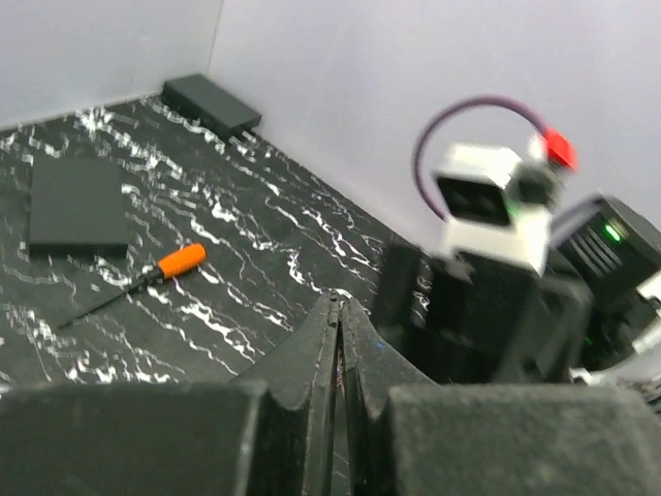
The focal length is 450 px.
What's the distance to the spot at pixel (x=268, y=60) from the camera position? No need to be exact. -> Roughly 84 cm from the viewpoint.
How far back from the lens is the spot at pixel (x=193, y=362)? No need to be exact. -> Looks like 50 cm.
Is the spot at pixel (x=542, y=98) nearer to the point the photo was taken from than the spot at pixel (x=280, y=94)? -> yes
